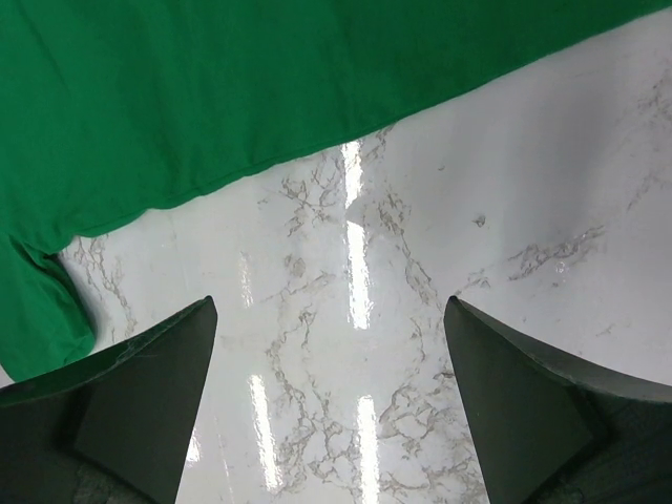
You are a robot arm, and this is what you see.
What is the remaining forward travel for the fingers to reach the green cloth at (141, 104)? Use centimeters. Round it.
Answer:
12
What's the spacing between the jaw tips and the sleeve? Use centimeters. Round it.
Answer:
30
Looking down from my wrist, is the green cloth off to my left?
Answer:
Yes
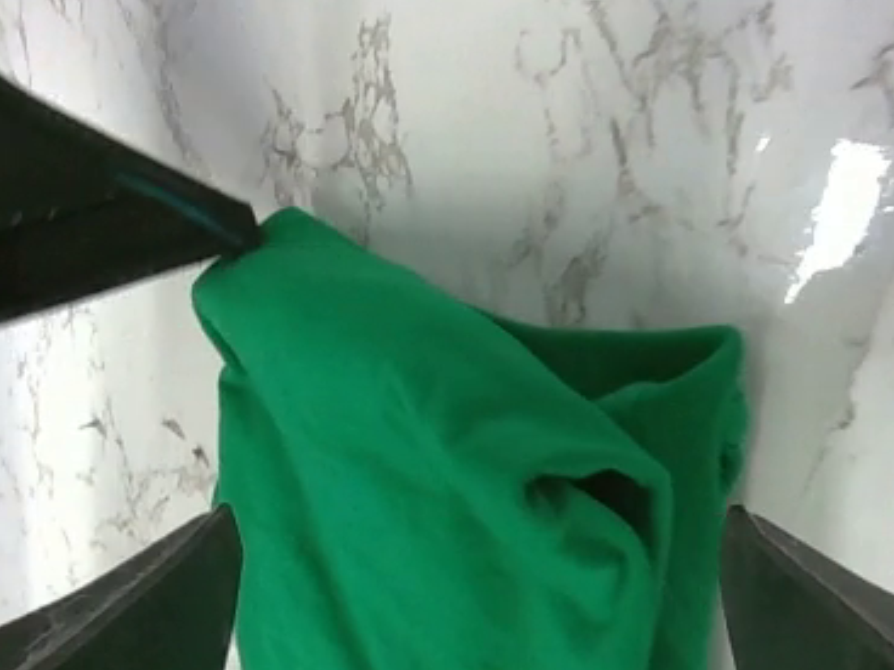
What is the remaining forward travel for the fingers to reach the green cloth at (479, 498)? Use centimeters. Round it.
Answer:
3
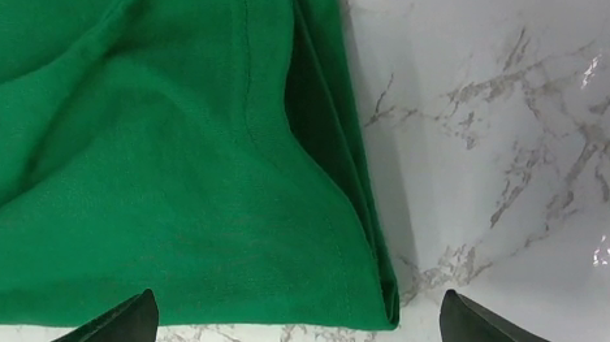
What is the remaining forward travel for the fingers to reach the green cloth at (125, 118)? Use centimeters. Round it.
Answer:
6
